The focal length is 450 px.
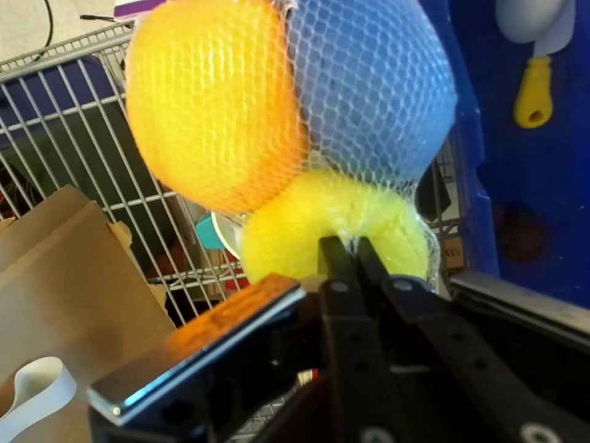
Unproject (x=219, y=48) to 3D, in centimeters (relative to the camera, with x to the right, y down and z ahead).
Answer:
(-2.5, -5.8, 15.1)

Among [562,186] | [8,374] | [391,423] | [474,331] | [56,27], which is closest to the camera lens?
[391,423]

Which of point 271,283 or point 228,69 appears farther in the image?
point 228,69

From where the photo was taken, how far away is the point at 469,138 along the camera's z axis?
26.6 centimetres

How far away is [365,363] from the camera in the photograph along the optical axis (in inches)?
3.54

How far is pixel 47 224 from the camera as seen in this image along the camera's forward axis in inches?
15.72

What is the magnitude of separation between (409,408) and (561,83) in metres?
0.359

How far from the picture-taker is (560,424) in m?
0.073

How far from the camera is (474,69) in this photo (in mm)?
361

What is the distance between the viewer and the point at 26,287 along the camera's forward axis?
14.76 inches

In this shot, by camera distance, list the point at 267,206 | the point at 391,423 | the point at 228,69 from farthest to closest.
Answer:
the point at 267,206, the point at 228,69, the point at 391,423

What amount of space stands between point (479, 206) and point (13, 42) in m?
1.170

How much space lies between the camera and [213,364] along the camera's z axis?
0.095 m

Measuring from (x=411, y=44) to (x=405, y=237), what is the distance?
65 mm

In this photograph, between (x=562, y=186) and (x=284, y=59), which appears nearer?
(x=284, y=59)

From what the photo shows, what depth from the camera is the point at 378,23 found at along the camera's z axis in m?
0.148

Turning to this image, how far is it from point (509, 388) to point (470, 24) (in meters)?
0.324

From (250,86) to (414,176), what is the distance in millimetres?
67

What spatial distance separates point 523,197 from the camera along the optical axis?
0.407m

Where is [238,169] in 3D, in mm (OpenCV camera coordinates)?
(-20, -19, 160)

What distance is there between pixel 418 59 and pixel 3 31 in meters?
1.211

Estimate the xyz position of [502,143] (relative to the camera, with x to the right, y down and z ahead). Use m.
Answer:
(0.172, -0.065, 0.387)

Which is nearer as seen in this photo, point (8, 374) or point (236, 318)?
point (236, 318)
